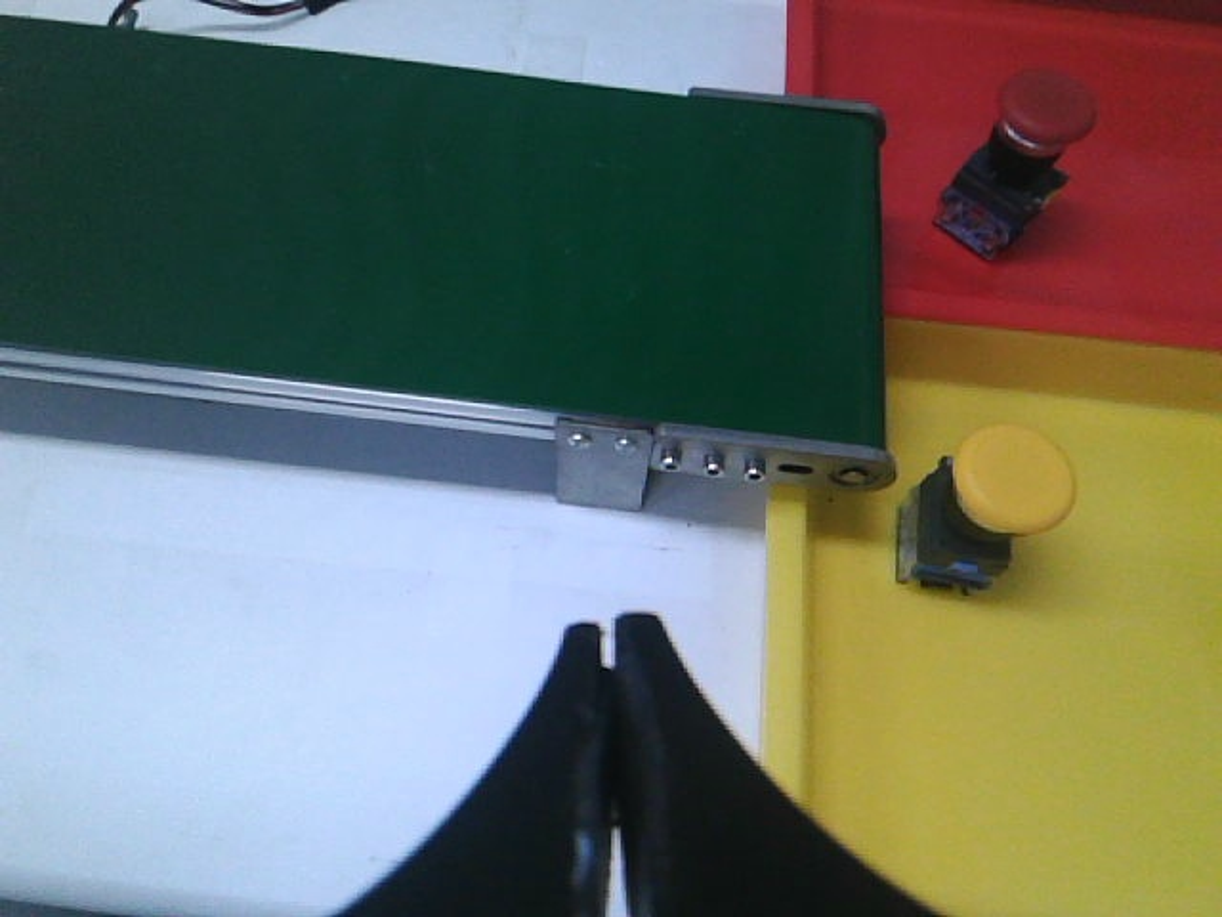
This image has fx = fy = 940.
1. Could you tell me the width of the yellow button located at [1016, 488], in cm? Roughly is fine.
4 cm
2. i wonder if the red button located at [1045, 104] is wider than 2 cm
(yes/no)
yes
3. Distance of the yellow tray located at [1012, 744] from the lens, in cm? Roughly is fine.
33 cm
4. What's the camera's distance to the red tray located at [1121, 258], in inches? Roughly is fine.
17 in
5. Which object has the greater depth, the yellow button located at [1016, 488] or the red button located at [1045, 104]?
the red button
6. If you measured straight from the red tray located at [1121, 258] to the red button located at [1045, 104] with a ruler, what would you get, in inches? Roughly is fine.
4 in
